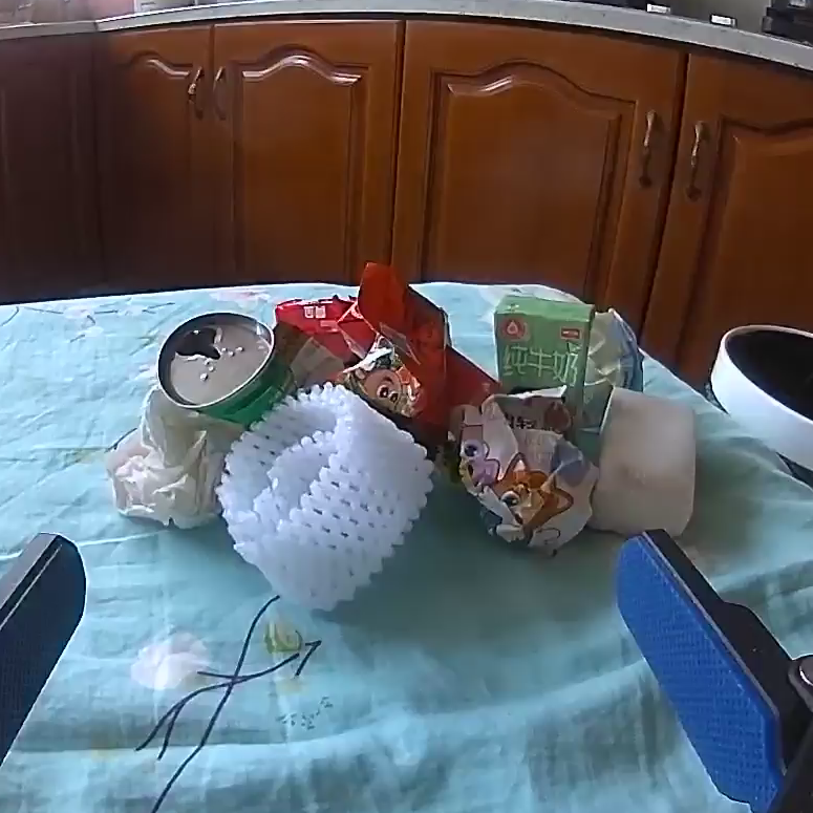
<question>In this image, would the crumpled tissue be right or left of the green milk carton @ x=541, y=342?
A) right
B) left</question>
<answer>B</answer>
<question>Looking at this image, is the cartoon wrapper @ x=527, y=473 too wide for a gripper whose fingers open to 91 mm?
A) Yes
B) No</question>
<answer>B</answer>
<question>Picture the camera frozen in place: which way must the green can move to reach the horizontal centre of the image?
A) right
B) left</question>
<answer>A</answer>
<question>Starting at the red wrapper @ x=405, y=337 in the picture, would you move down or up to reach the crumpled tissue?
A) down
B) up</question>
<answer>A</answer>
